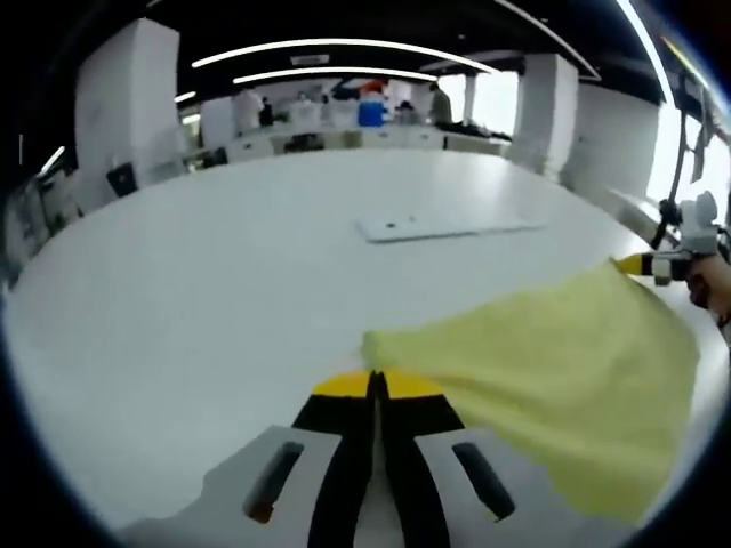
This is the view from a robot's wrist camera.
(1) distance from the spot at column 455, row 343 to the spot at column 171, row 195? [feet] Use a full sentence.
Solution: The straight-line distance between the spot at column 455, row 343 and the spot at column 171, row 195 is 2.1 ft.
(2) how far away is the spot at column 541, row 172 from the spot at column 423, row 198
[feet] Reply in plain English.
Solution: Straight-line distance, the spot at column 423, row 198 to the spot at column 541, row 172: 12.1 ft.
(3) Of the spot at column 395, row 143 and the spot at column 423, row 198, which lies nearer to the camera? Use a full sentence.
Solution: Weighing the spot at column 395, row 143 against the spot at column 423, row 198 for camera distance, the nearer is the spot at column 423, row 198.
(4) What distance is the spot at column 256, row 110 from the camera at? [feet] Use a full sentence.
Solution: Along the camera's viewing axis, the spot at column 256, row 110 is 9.7 ft out.
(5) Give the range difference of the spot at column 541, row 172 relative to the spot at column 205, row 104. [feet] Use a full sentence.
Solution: From the camera, the spot at column 541, row 172 is more distant than the spot at column 205, row 104 by 5.0 ft.
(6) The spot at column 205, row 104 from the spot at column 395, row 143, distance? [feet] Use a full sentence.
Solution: A string stretched from the spot at column 205, row 104 to the spot at column 395, row 143 would measure 5.7 ft.
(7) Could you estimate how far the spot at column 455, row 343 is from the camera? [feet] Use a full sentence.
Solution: In camera coordinates, the spot at column 455, row 343 has a depth of 0.5 ft.
